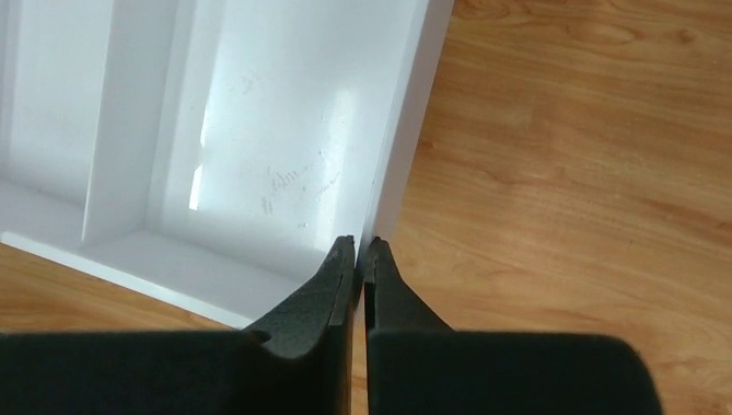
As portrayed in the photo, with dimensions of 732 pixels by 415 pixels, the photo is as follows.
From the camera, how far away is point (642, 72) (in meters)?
0.300

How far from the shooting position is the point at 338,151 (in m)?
0.170

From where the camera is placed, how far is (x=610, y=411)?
0.030 metres

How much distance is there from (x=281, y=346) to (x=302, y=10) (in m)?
0.125

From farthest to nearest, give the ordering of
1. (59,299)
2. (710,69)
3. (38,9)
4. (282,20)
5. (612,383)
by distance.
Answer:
(59,299) > (710,69) > (38,9) > (282,20) > (612,383)

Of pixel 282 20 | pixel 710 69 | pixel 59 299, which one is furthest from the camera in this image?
pixel 59 299

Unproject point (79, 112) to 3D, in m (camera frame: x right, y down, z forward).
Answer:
(-0.113, -0.038, 0.188)

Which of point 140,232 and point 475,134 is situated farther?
point 475,134

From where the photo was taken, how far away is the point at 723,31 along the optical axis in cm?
28.5

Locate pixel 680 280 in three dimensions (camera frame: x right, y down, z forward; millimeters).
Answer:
(218, 51, 317)

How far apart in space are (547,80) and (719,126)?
115 mm

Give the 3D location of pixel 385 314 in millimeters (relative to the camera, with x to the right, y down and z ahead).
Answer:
(4, 19, 86)

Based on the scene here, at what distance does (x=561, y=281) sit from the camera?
1.099ft

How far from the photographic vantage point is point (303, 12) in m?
0.159

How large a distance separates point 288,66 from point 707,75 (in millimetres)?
283

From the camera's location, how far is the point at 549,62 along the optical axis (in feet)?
1.021

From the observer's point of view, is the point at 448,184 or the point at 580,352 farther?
the point at 448,184

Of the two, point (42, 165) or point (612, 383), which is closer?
point (612, 383)

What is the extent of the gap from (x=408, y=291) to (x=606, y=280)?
28.3 cm

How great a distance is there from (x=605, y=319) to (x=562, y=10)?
0.218 meters

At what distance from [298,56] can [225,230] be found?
0.073 metres

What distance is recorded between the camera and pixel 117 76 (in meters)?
0.167

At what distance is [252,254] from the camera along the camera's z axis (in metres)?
0.187
